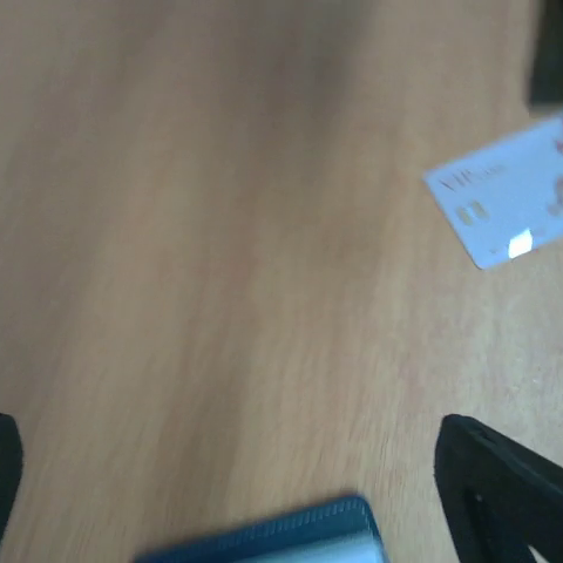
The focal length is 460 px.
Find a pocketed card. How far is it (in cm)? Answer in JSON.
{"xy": [527, 190], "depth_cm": 21.6}
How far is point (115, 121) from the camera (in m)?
0.257
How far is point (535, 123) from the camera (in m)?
0.224
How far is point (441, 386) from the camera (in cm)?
19.8
